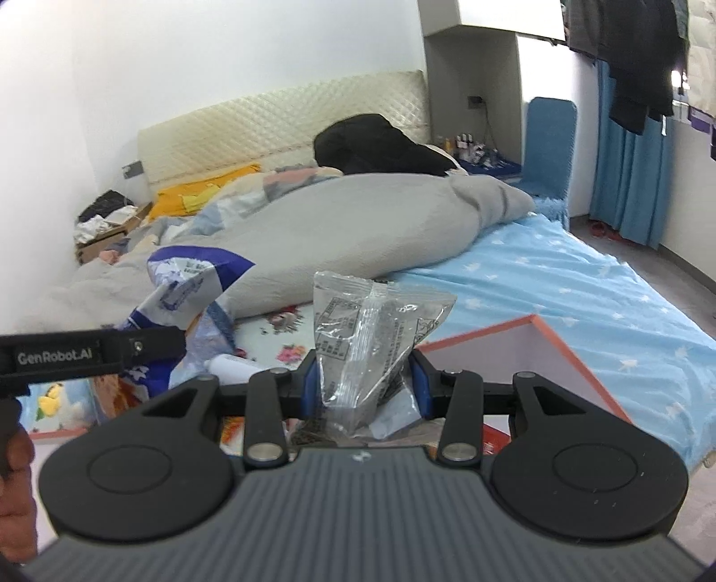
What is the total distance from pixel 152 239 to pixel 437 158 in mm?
1134

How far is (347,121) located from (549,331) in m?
1.143

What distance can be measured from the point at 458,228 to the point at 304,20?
1.724 meters

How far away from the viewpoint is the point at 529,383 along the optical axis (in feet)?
0.269

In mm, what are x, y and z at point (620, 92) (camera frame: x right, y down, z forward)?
(1024, -729, 870)

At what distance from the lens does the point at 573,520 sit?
0.108 ft

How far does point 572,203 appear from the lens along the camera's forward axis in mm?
1982

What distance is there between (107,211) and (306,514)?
7.365ft

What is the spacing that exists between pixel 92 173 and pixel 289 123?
1473 mm

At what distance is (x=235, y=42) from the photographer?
5.058 feet

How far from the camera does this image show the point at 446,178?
89.5 centimetres

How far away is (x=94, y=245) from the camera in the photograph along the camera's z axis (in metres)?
1.441

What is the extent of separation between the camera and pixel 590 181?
1.927m

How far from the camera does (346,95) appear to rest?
1770 mm

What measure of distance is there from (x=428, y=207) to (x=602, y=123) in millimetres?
1910

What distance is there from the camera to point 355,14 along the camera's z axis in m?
1.588

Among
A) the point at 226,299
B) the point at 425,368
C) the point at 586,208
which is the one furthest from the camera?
the point at 586,208

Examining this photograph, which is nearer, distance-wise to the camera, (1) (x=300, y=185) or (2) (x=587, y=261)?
(2) (x=587, y=261)

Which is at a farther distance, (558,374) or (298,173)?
(298,173)

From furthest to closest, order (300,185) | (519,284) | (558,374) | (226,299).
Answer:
(300,185) > (519,284) > (226,299) > (558,374)

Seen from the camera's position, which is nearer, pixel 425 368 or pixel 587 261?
pixel 425 368

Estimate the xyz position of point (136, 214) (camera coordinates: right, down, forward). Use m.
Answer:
(-1.391, -0.376, 1.672)

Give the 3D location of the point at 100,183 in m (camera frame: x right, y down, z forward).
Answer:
(-1.846, -0.643, 1.720)
